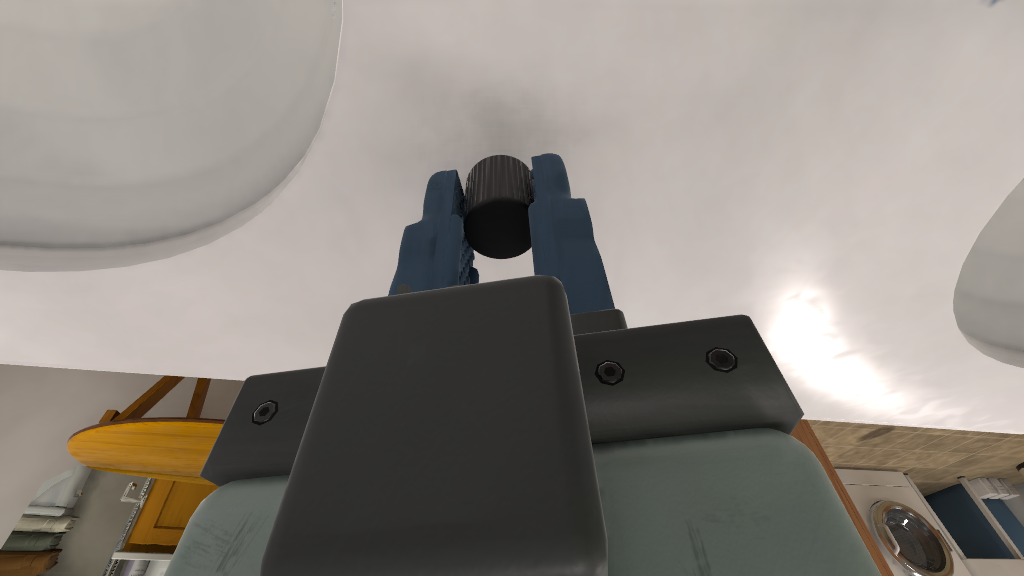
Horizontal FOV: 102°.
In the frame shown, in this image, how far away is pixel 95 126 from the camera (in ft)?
0.885

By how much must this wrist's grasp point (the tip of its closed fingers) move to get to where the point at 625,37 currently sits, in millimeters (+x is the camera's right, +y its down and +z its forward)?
(47, -60, 4)

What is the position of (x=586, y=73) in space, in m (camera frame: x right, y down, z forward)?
(0.030, -0.085, 0.167)

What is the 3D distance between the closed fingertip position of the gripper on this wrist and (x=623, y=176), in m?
0.076

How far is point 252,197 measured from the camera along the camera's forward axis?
23.5 cm

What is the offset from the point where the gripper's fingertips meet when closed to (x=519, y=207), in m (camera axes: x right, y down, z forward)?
(0.006, 0.008, -0.021)

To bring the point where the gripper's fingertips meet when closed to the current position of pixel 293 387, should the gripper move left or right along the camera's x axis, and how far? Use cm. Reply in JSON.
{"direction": "left", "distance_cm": 3.6}

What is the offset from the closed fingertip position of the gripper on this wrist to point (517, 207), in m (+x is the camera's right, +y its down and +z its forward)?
(0.006, 0.008, -0.021)

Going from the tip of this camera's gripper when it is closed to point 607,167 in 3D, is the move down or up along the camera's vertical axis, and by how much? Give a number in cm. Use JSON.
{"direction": "up", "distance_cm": 2.3}

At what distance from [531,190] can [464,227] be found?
2.6 cm

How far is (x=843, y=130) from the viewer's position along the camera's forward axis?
187 millimetres

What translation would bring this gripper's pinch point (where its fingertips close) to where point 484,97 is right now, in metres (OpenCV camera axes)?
(-0.007, -0.044, 0.018)

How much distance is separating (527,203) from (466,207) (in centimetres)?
2.1

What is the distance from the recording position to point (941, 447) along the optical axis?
8.756ft

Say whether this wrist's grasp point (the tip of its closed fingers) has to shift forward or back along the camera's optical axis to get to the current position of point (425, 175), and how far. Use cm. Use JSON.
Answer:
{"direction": "forward", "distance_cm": 4.2}

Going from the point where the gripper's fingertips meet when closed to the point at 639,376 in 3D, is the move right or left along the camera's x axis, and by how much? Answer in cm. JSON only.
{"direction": "right", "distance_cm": 2.5}

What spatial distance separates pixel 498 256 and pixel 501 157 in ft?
0.116

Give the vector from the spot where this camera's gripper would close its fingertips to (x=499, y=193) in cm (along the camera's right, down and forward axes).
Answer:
(0.0, 0.4, -2.2)

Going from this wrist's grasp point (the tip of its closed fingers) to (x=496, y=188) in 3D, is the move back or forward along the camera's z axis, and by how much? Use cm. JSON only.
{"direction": "back", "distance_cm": 1.9}

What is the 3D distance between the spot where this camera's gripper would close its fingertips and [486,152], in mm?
45
